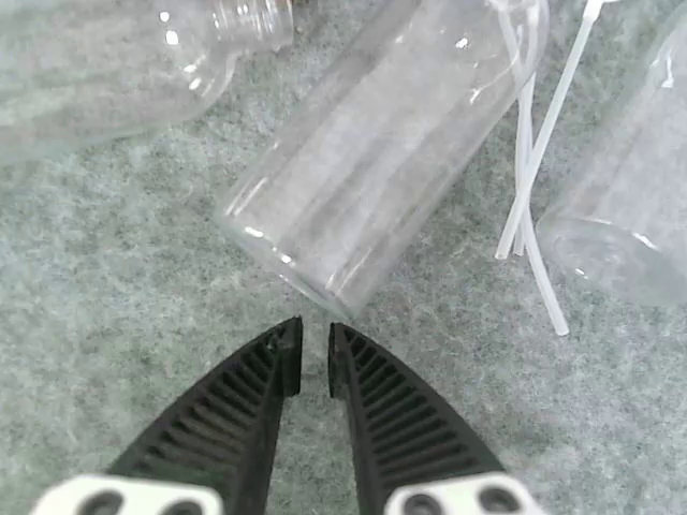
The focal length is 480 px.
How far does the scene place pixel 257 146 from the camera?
0.14 metres

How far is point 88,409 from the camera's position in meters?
0.13

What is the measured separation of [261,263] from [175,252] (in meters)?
0.02

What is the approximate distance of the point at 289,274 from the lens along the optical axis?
134 millimetres

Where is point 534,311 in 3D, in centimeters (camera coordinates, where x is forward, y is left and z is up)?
(14.6, -5.5, -1.6)

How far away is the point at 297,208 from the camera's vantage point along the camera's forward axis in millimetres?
136

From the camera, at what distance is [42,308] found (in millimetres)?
125

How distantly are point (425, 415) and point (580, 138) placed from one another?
10.4 cm

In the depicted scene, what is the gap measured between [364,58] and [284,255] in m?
0.06

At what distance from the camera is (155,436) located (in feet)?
0.27

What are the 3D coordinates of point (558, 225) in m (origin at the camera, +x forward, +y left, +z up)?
(0.148, -0.063, 0.010)

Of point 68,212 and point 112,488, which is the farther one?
point 68,212

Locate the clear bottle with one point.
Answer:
(375, 150)

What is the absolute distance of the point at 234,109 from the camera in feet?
0.44

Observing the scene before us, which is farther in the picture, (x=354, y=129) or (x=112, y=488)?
(x=354, y=129)

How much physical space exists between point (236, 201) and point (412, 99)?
0.06m

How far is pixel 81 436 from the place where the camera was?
0.410 feet
